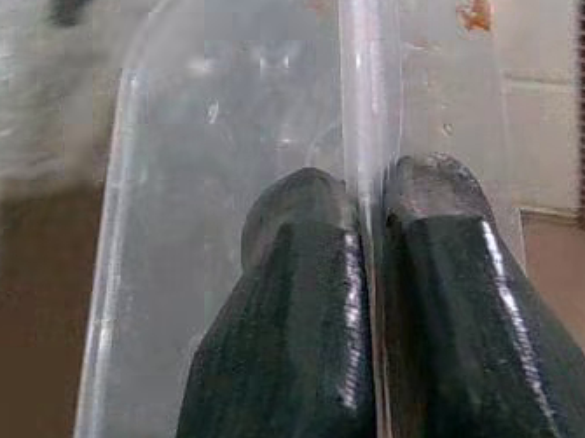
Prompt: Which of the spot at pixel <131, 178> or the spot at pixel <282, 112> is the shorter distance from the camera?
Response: the spot at pixel <282, 112>

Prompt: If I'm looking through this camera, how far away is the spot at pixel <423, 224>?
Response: 7.7 centimetres

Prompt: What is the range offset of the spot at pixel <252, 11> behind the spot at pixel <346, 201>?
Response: 8.5 centimetres

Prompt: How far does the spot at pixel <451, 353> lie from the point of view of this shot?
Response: 6.4 centimetres

